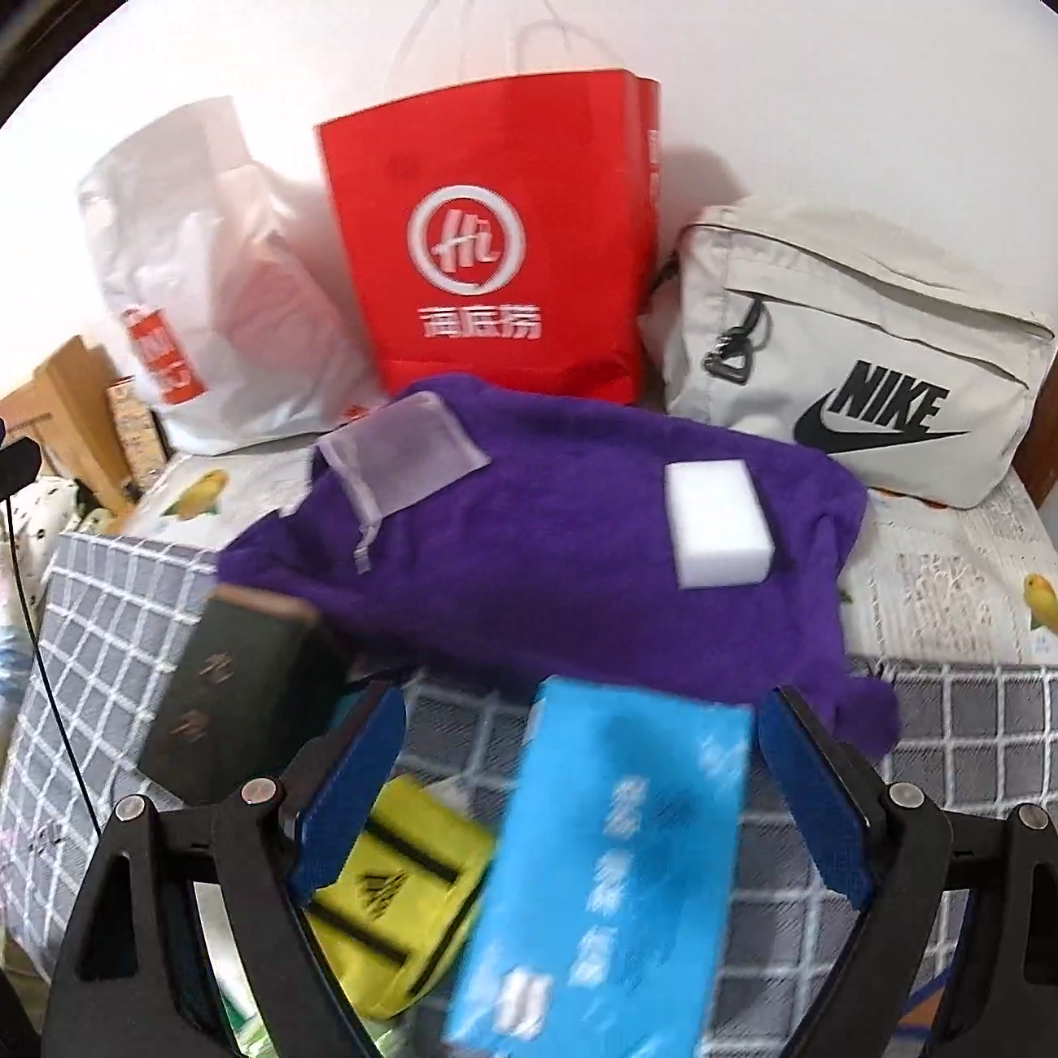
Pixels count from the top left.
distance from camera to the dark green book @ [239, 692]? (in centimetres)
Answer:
18.7 centimetres
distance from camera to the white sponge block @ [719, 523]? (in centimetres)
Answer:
27.9 centimetres
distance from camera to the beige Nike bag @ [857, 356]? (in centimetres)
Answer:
28.4 centimetres
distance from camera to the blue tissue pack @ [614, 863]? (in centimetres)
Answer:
14.9 centimetres
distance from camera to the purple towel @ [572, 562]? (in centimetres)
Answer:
30.3 centimetres
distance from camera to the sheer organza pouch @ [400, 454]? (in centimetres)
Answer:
34.3 centimetres
